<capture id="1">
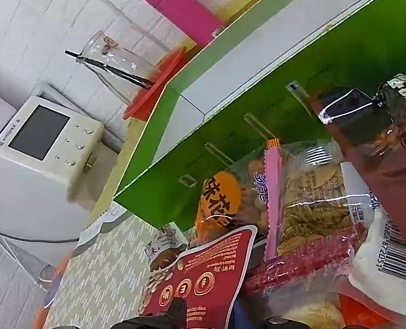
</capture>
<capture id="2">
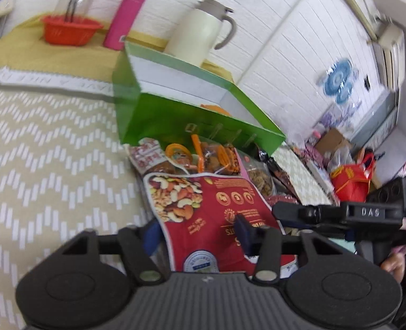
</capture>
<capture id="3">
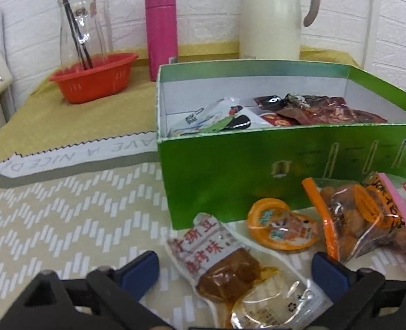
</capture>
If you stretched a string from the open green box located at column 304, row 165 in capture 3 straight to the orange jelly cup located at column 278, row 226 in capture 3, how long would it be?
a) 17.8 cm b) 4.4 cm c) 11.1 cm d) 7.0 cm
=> b)
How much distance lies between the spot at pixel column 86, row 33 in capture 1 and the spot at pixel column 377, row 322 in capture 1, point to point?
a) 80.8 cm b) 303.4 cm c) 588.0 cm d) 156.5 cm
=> a)
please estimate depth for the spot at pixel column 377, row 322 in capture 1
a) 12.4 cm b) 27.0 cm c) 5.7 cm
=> a)
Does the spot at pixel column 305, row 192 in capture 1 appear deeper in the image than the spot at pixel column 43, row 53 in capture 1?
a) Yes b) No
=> b)
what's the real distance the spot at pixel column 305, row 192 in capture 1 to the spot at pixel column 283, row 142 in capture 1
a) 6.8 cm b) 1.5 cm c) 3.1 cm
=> a)
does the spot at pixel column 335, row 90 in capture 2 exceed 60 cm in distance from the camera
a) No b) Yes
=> b)
